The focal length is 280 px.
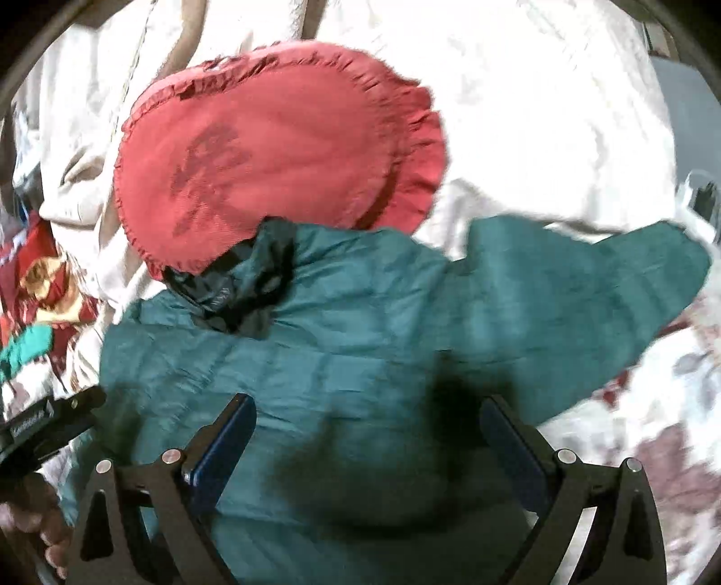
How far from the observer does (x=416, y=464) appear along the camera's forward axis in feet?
0.48

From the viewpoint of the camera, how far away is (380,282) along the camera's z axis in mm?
260

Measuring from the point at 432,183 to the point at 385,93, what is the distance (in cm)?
11.4

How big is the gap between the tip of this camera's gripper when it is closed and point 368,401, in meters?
0.05

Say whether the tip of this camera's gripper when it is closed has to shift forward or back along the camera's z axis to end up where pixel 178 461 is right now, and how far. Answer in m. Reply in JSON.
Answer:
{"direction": "back", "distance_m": 0.068}

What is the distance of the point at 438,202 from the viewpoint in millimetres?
285

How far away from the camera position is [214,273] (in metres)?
0.28

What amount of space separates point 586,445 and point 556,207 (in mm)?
245

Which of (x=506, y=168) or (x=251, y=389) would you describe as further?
(x=506, y=168)

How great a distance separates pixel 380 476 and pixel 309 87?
1.055ft

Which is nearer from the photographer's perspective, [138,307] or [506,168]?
[506,168]

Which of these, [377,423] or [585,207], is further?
[585,207]

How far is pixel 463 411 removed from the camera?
0.17 metres

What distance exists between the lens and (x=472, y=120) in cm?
26.3

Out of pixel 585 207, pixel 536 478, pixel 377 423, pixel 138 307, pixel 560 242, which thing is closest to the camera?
pixel 536 478

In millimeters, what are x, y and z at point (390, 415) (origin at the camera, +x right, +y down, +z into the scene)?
(18, 62, 170)

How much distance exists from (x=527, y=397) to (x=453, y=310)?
89 mm

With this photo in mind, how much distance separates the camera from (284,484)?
5.43 inches

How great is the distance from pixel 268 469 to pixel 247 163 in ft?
0.87

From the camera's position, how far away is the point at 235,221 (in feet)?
0.83

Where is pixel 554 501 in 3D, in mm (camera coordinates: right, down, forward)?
(50, 47, 47)

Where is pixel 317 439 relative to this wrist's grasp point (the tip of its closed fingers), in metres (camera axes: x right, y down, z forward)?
(-0.029, 0.037, 0.029)

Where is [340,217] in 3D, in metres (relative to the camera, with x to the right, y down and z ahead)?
(-0.023, -0.107, 0.276)

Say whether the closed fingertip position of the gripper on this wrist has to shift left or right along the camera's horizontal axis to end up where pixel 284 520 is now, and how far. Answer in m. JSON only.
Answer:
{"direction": "left", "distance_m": 0.047}

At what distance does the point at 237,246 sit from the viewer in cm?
26.6

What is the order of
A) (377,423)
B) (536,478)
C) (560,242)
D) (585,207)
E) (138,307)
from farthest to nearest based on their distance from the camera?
(138,307) → (585,207) → (560,242) → (377,423) → (536,478)

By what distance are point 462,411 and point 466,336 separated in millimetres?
54
